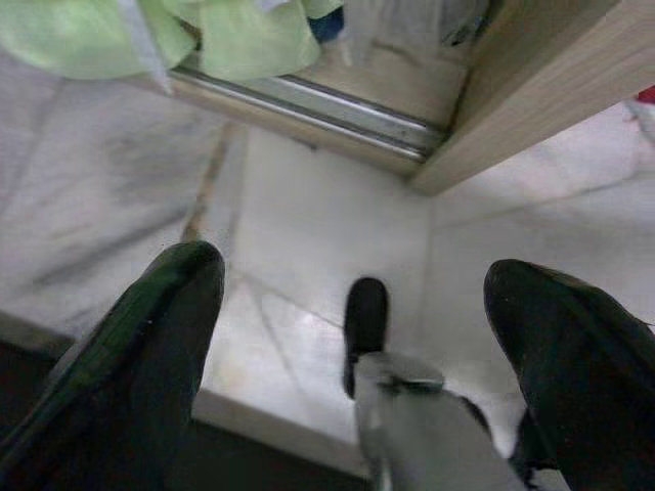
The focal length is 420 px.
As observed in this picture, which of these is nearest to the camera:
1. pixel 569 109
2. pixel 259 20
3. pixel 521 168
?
pixel 569 109

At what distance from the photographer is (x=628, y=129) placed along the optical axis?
0.63 m

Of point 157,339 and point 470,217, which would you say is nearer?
point 157,339

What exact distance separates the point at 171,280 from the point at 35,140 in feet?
2.48

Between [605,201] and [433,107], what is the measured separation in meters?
0.33

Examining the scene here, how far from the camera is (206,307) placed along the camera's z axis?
88 millimetres

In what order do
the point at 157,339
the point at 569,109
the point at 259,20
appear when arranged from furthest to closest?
the point at 259,20 > the point at 569,109 > the point at 157,339

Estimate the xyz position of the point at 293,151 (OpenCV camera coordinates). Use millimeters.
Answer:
(-57, -146, 645)

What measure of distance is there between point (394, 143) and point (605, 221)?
356 millimetres

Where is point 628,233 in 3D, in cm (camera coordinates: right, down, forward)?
(46.2, -1.9, 63.9)

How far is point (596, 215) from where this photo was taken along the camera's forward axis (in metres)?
0.64

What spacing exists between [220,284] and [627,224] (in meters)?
0.73

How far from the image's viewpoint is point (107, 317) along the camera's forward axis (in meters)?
0.07

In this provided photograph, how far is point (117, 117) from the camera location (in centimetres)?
65.9

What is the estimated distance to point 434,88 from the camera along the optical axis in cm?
54.0

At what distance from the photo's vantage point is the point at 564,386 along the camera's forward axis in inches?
2.89

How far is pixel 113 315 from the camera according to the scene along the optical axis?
0.218 ft

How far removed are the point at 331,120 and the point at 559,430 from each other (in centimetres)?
55.2

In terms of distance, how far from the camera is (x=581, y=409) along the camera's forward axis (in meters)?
0.07

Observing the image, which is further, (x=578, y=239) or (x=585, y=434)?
(x=578, y=239)

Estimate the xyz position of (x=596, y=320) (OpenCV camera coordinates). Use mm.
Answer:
(44, 12, 68)

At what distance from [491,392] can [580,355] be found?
25.15 inches
